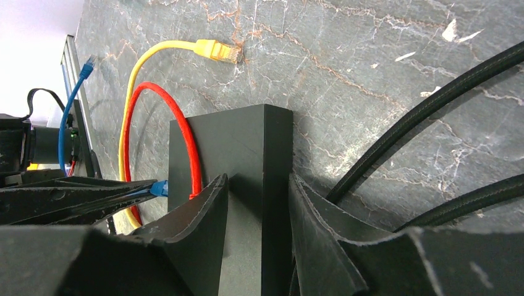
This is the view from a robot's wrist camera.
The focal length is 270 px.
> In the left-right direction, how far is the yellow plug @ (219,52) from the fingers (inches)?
1.1 in left.
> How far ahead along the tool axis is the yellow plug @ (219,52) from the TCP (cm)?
9.4 cm.
